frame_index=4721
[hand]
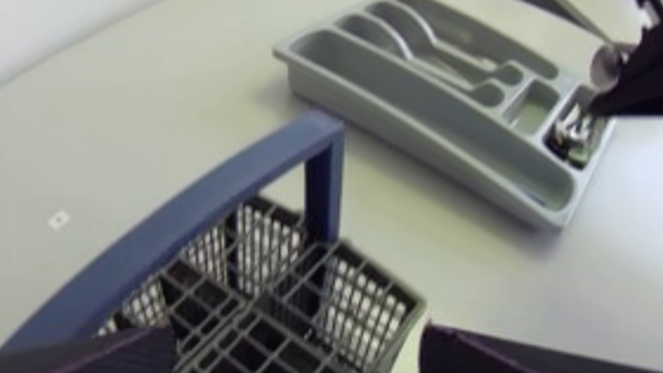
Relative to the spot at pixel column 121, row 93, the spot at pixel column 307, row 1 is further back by 0.212 m.
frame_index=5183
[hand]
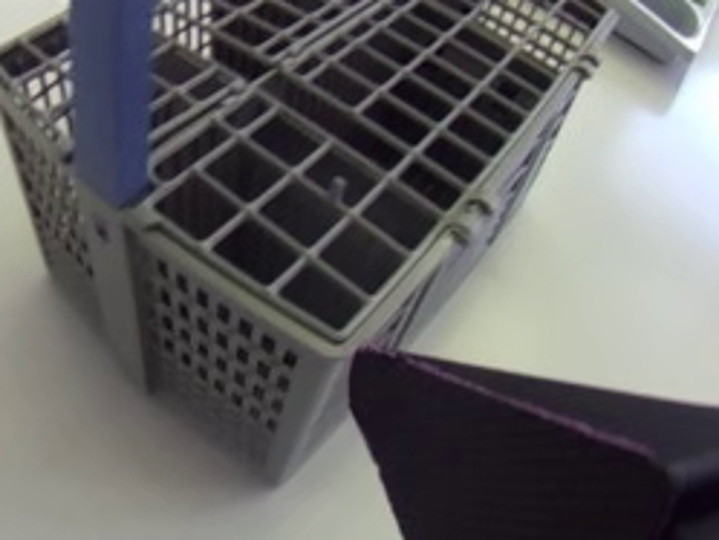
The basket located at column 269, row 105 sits 0.180 m from the camera.
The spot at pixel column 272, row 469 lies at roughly 0.219 m from the camera.
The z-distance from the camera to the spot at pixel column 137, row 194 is 0.150 m.
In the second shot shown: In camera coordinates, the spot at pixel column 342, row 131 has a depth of 0.185 m.
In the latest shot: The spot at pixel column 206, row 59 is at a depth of 0.187 m.
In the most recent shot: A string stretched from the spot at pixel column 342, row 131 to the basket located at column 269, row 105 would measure 0.022 m.
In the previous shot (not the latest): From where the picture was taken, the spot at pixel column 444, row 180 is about 0.533 m away.
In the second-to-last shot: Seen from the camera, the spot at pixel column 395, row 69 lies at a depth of 0.589 m.
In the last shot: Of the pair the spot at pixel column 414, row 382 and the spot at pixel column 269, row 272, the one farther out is the spot at pixel column 269, row 272.
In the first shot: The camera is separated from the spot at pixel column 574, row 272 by 0.462 m.
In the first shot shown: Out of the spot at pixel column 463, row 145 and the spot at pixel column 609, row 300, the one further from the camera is the spot at pixel column 463, row 145.
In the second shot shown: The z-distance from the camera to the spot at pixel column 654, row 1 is 0.502 m.
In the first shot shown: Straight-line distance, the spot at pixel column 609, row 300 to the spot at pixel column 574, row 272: 0.044 m.
